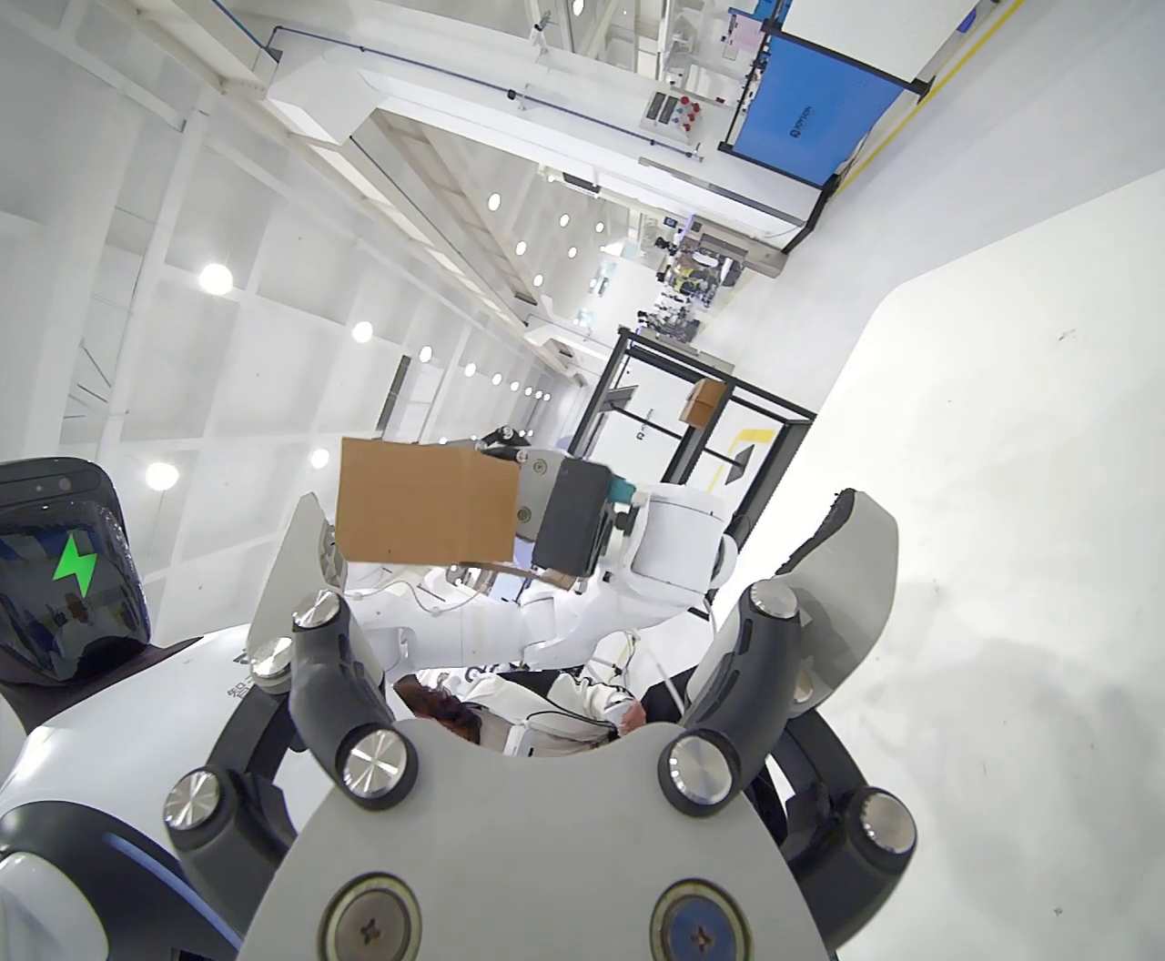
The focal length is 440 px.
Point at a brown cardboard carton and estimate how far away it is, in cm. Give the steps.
Location: (410, 501)
Opposite edges: (338, 498), (516, 512)
Size in pixels = √((516 − 338)² + (512 − 498)²) = 179 px
Actual size ≈ 11.2 cm
Distance from the camera = focal length × actual size / size in pixels = 440 × 11.2 / 179 = 27.5 cm
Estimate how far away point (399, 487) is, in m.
0.280
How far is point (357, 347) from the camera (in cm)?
423.8
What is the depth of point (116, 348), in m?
2.556
